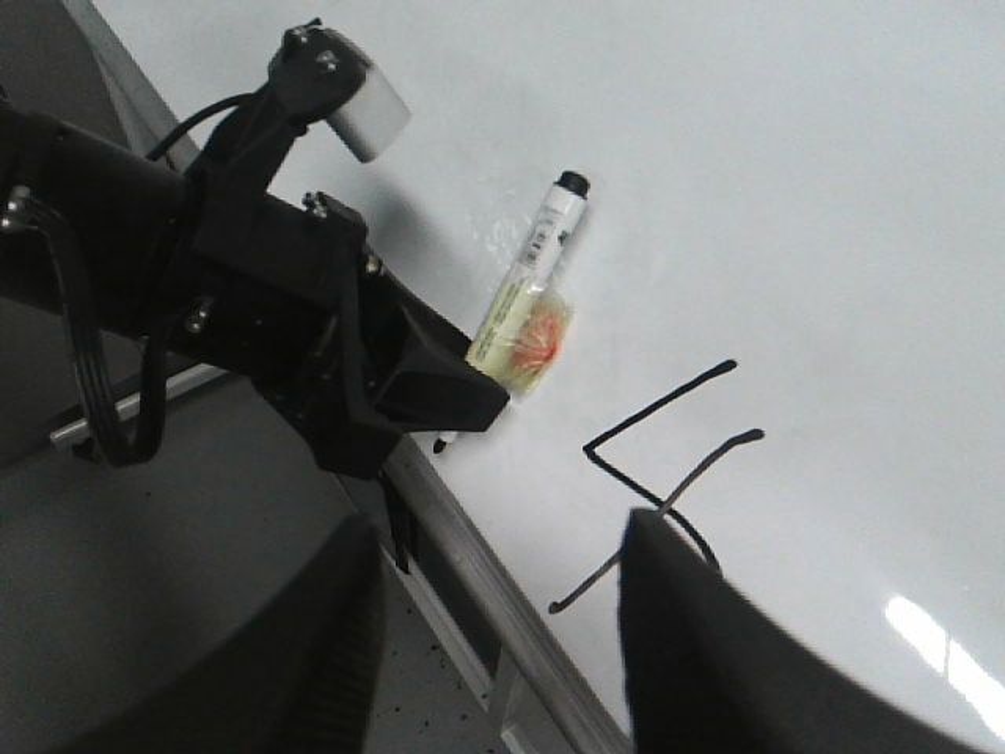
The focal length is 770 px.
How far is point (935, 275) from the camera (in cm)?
25.6
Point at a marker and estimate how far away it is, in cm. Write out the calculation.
Position in the image: (562, 204)
Edges: (512, 264), (548, 282)
Size in pixels = √((548 - 512)² + (282 - 264)²) = 40 px
True size ≈ 1.7 cm
Distance = focal length × true size / size in pixels = 770 × 1.7 / 40 = 32.7 cm
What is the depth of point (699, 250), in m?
0.298
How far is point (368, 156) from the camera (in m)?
0.245
